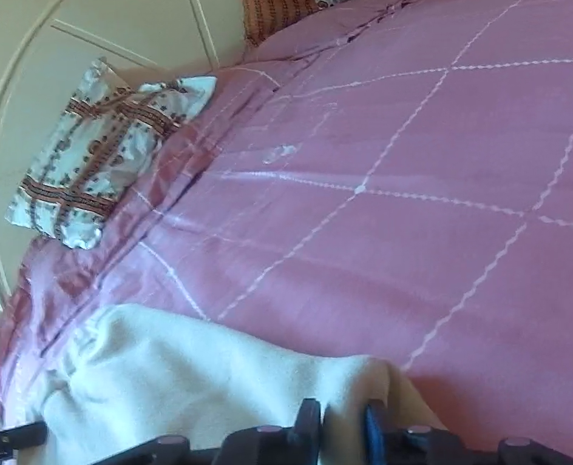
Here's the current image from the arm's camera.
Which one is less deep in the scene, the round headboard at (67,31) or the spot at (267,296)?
The spot at (267,296)

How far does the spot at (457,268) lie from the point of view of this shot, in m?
~0.217 metres

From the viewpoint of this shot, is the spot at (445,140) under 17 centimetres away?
Nope

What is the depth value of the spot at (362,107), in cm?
~48.4 centimetres

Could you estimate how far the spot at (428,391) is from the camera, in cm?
~17.0 centimetres

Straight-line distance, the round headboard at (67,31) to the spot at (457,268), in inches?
~41.5 inches

